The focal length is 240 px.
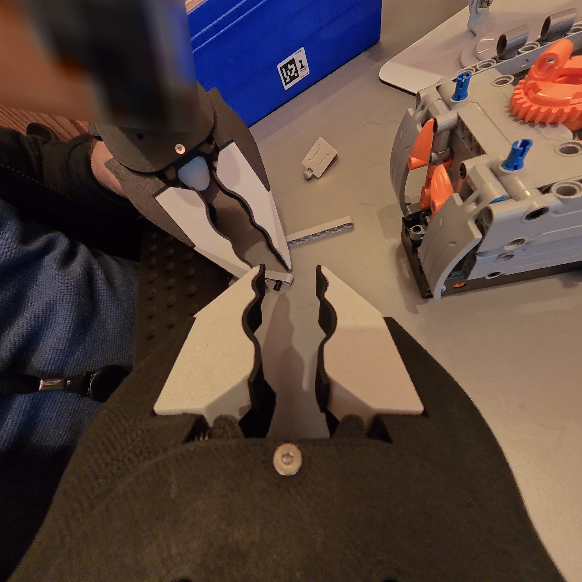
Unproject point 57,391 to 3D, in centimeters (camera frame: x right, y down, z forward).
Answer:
(-19.1, 8.2, 19.9)

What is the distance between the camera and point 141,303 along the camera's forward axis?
244mm

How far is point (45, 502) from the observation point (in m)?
0.169

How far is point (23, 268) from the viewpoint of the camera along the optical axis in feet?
0.700

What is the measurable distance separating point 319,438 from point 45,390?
0.714ft

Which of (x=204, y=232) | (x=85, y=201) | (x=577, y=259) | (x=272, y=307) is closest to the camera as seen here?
(x=577, y=259)

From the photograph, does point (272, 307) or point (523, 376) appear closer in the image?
point (523, 376)

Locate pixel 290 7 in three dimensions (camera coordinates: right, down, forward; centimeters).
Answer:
(0.0, -32.2, 27.7)

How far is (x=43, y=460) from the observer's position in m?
0.181

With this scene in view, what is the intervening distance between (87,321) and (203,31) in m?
0.482

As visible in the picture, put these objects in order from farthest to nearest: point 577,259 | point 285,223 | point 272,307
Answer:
point 285,223, point 272,307, point 577,259

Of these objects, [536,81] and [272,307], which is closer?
[536,81]

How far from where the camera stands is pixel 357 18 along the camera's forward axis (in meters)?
0.312

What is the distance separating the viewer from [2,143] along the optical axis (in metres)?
0.258

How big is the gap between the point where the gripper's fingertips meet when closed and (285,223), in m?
0.113

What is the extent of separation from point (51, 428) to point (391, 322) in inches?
10.38

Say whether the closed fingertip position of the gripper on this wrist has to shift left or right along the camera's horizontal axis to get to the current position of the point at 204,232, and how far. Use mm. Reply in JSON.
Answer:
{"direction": "left", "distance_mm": 64}

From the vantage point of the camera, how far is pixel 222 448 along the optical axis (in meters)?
0.051

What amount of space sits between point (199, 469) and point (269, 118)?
1.391ft

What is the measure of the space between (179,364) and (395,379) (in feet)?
0.208

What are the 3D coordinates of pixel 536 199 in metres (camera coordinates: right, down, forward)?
(0.078, -0.029, 0.078)

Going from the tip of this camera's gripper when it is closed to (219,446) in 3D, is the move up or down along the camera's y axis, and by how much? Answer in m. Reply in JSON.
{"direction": "down", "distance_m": 0.047}

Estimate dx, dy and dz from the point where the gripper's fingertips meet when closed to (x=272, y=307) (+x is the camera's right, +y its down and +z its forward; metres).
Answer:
(-0.017, 0.029, 0.059)

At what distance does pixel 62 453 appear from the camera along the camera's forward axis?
193 millimetres

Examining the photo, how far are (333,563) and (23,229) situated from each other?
34.6 cm

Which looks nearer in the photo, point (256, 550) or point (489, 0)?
point (256, 550)

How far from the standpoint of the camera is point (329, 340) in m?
0.083
